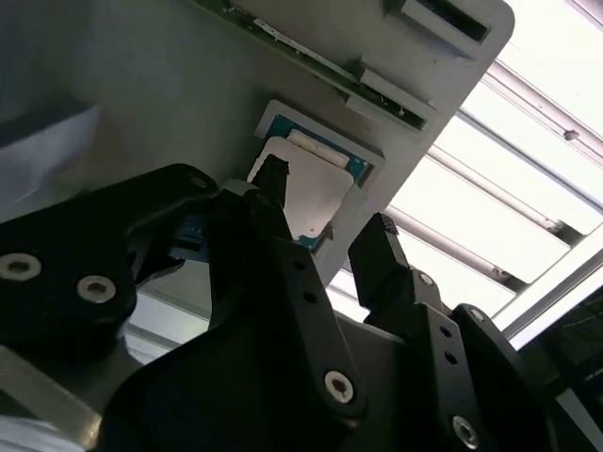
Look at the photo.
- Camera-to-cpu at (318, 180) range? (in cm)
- 16.7 centimeters
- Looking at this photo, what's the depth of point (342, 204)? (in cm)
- 18.6 centimeters
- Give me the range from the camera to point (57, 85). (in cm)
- 16.4 centimeters
